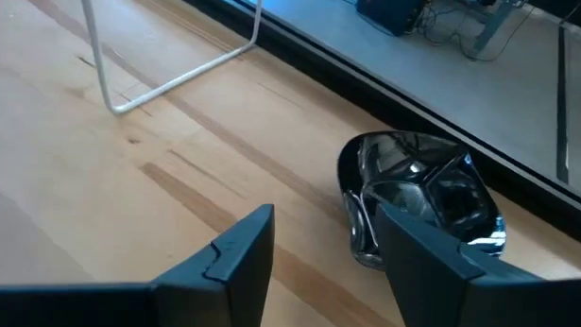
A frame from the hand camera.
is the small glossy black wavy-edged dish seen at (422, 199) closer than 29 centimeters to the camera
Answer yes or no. yes
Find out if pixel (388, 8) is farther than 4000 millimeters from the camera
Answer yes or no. no
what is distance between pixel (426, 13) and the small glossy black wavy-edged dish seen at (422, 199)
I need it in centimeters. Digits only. 320.2
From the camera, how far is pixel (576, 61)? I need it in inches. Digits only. 126.3
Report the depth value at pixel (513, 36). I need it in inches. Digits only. 124.2
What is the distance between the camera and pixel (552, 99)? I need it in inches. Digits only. 97.1
